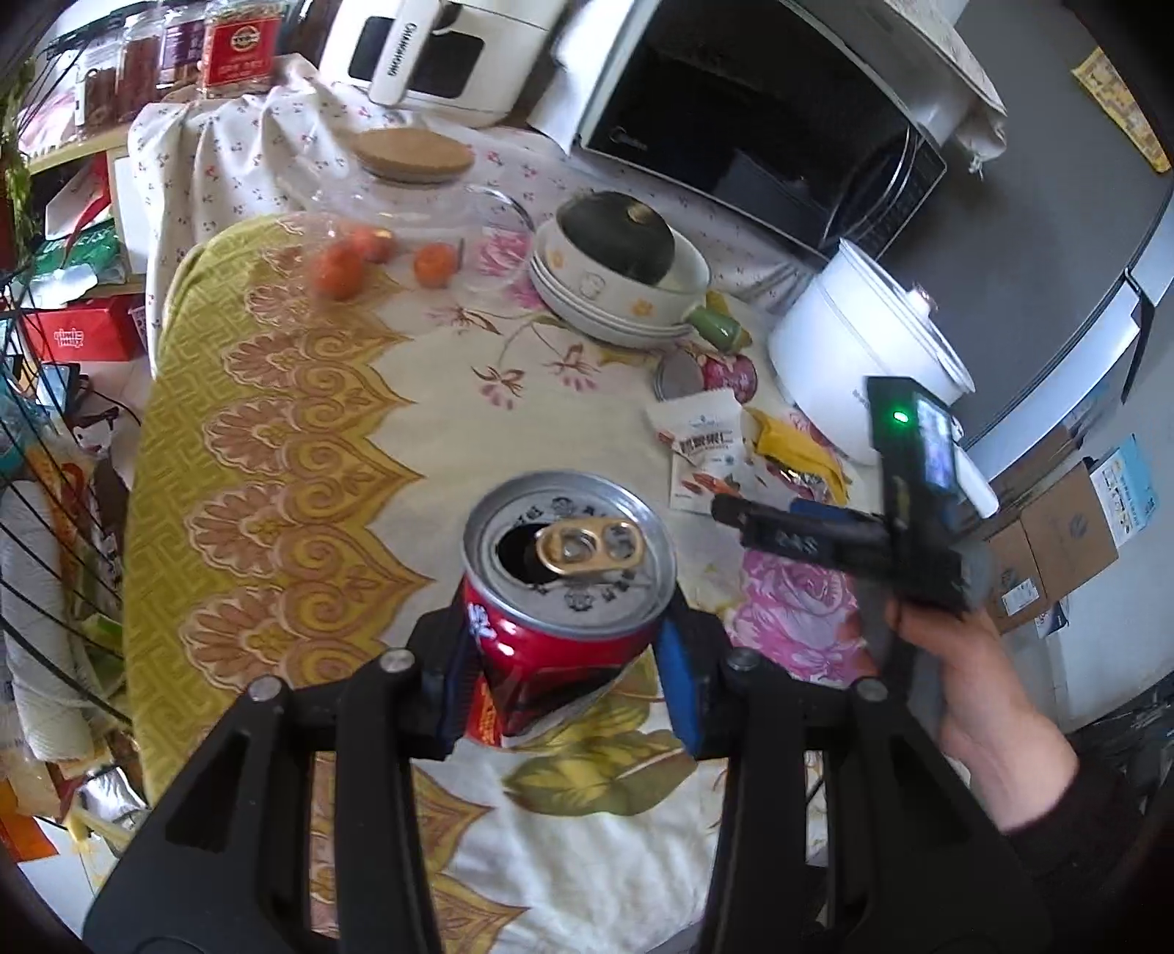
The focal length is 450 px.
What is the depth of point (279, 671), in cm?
15.9
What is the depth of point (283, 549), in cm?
19.1
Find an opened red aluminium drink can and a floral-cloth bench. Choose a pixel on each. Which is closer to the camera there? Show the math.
Opened red aluminium drink can: pixel (566, 588), depth: about 8.9 cm
Floral-cloth bench: pixel (309, 456), depth: about 22.4 cm
Comparison: 8.9 < 22.4
Closer to the camera: opened red aluminium drink can
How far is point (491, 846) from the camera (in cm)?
15.0
